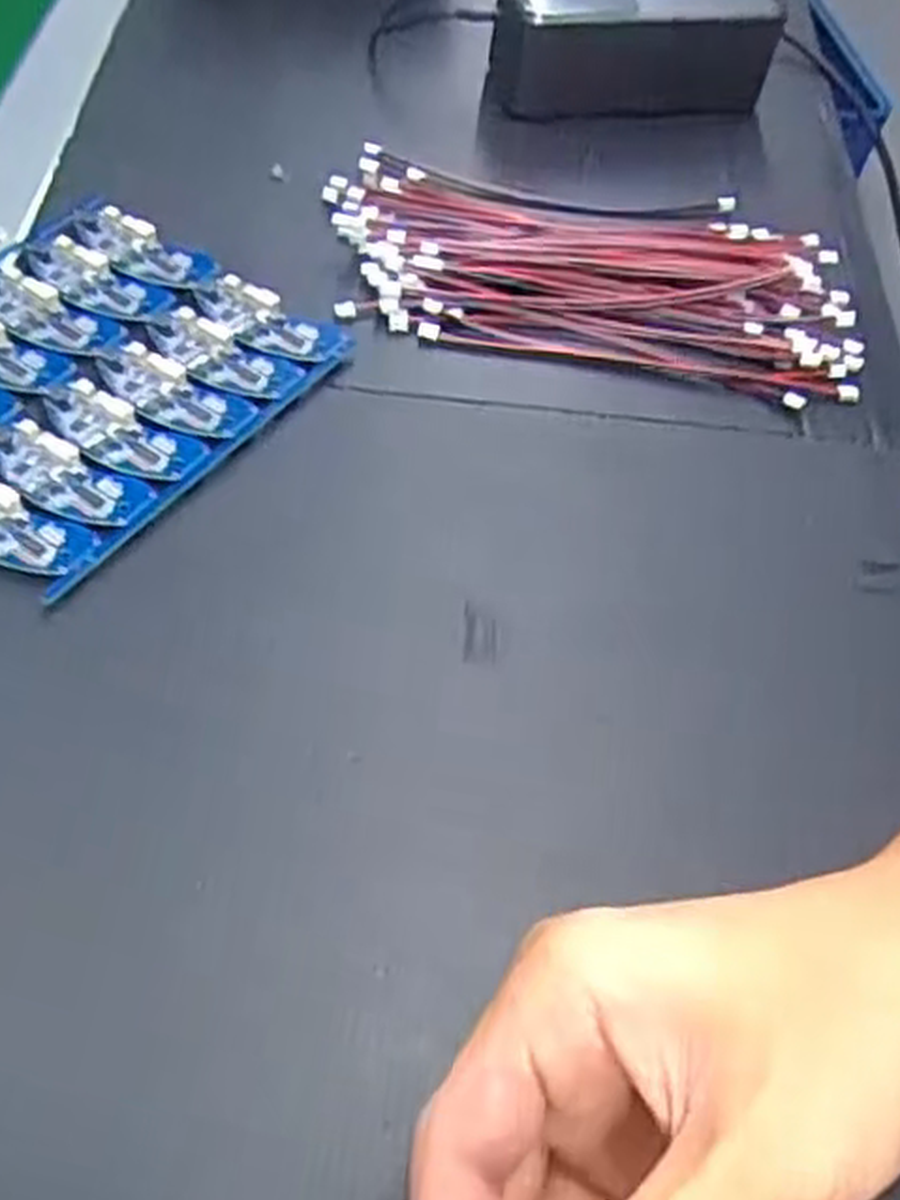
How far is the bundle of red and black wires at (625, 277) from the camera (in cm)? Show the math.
Endpoints: (328, 220), (857, 319)
Actual size: about 22.3 cm
Apparent size = sqrt((857 - 328)^2 + (319 - 220)^2) = 538 px
Focal length: about 1140 px
Distance from the camera = focal length * actual size / apparent size = 1140 * 22.3 / 538 = 47.3 cm
